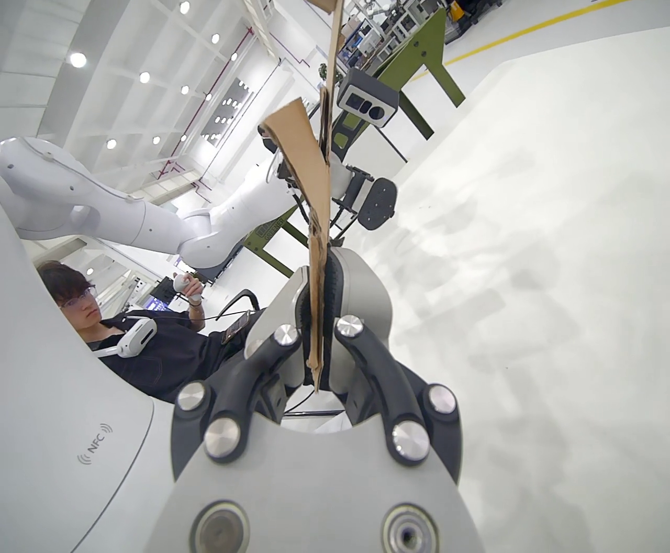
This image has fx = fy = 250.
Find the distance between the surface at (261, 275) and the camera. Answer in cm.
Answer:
365.4
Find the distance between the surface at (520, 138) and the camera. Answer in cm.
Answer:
33.6
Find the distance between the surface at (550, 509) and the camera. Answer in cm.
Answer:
13.6
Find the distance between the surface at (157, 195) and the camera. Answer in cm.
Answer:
564.2
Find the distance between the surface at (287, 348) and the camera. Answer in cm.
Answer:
8.2
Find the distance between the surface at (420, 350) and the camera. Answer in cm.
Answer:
29.0
